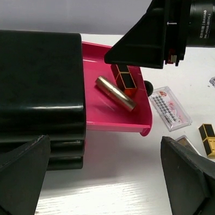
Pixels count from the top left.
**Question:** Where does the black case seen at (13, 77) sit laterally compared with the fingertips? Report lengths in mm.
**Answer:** 126 mm to the left

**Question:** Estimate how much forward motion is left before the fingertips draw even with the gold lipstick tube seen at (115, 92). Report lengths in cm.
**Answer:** 17.0 cm

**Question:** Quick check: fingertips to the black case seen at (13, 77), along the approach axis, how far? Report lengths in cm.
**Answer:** 13.5 cm

